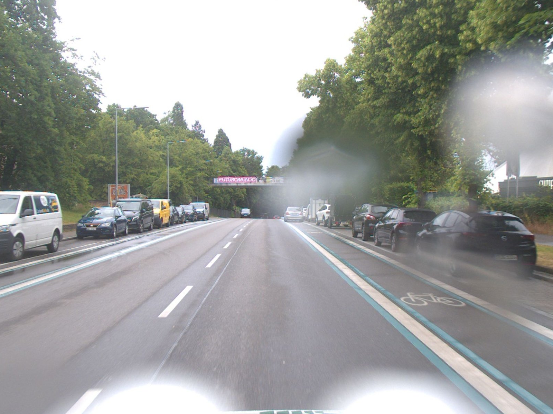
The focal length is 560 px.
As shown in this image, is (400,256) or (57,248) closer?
(400,256)

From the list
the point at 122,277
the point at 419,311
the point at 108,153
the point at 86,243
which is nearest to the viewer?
the point at 419,311

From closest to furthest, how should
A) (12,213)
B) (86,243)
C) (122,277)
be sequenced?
(122,277), (12,213), (86,243)

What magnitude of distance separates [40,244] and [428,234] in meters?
11.9

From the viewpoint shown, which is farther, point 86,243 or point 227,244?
point 86,243

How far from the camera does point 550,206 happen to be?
79.9 feet

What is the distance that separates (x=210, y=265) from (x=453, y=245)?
5819 millimetres

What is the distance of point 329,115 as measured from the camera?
115 ft

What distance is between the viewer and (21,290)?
10263 mm

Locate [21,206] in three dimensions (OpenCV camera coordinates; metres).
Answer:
(-7.56, -0.02, 16.52)

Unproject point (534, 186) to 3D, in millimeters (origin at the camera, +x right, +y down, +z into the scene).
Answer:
(12572, -969, 27235)

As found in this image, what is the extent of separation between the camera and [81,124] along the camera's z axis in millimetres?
45571

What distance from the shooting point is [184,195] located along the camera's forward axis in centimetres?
7595

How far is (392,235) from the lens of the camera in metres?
19.2

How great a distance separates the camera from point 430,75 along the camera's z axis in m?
19.5

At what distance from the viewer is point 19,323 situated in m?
7.36

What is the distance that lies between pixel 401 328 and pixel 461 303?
2.30m

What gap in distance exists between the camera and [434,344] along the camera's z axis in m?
6.19

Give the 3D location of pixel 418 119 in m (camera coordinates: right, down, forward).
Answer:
(6.32, -3.70, 24.83)

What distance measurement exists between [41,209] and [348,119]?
66.4ft

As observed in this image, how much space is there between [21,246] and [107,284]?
22.6ft

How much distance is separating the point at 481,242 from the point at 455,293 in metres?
2.76
